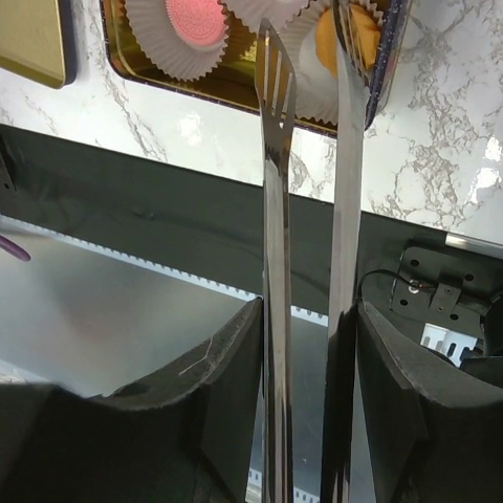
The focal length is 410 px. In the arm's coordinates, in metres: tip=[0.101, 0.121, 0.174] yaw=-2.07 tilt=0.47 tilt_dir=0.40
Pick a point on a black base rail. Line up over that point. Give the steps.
Black base rail: at (191, 178)
Going straight down, the gripper lands at: (308, 309)
Error right in the picture ~ -0.175 m
Error up in the picture ~ -0.040 m, after correcting for the viewing angle (in raw pixels, the point is above the landing spot)
Picture right, in the arm's axes = (cos(yaw), sin(yaw)) = (cos(-2.07), sin(-2.07)) = (-0.479, -0.878)
Picture up, in the arm's axes = (-sin(yaw), cos(yaw)) = (0.878, -0.479)
Move = error right * picture right + error up * picture up = -0.175 * (-0.479, -0.878) + (-0.040) * (0.878, -0.479) = (0.049, 0.173) m
New position = tip + move = (0.101, 0.121) + (0.049, 0.173) = (0.150, 0.294) m
Length of the move = sqrt(0.049**2 + 0.173**2) = 0.180 m
Already lined up (within 0.02 m)? 0.180 >= 0.02, so no
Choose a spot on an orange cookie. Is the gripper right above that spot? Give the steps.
Orange cookie: at (326, 36)
Going straight down, the gripper lands at: (308, 309)
Error right in the picture ~ -0.044 m, after correcting for the viewing angle (in raw pixels, the point is right of the landing spot)
Error up in the picture ~ 0.075 m
Picture right, in the arm's axes = (cos(yaw), sin(yaw)) = (cos(-2.07), sin(-2.07)) = (-0.479, -0.878)
Picture up, in the arm's axes = (-sin(yaw), cos(yaw)) = (0.878, -0.479)
Move = error right * picture right + error up * picture up = -0.044 * (-0.479, -0.878) + 0.075 * (0.878, -0.479) = (0.087, 0.003) m
New position = tip + move = (0.101, 0.121) + (0.087, 0.003) = (0.188, 0.124) m
Length of the move = sqrt(0.087**2 + 0.003**2) = 0.087 m
Lined up (within 0.02 m)? 0.087 >= 0.02, so no
